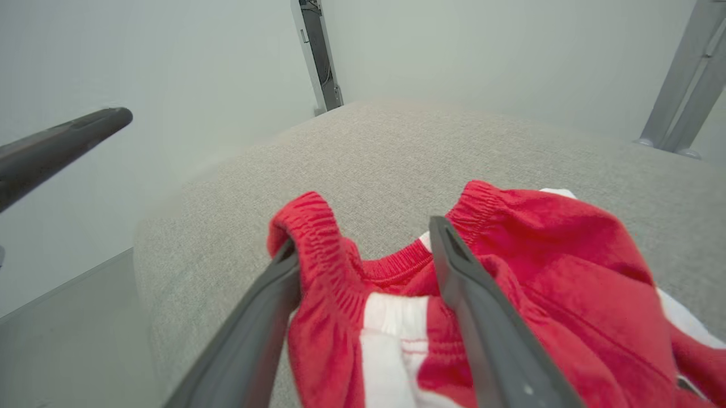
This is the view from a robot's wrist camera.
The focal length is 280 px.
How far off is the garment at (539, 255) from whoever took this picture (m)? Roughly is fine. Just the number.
0.14

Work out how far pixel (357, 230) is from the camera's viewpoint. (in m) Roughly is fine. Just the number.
0.25

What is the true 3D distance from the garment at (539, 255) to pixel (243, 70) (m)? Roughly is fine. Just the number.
0.83

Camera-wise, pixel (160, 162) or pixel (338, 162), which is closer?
pixel (338, 162)

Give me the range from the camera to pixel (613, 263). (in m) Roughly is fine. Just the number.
0.12

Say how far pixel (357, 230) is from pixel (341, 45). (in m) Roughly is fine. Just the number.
0.94

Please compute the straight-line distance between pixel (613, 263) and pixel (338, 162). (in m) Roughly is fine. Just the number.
0.28

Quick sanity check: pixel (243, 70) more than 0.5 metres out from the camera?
Yes.

